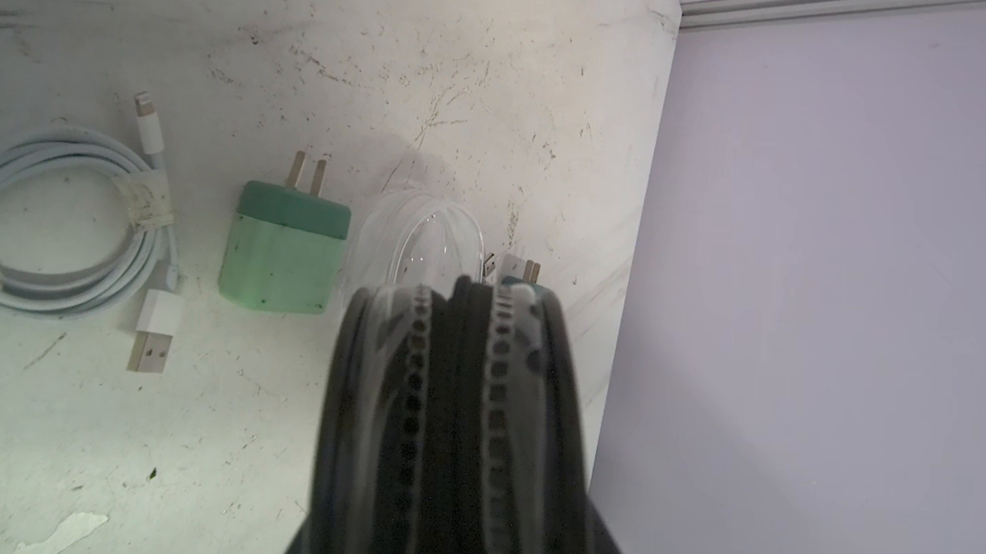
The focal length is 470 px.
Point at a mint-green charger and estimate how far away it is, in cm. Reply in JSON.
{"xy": [283, 255], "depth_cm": 18.1}
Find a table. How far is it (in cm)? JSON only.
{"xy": [452, 18], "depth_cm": 28.4}
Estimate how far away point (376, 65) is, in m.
0.242
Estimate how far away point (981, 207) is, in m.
0.512
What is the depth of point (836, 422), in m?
0.544
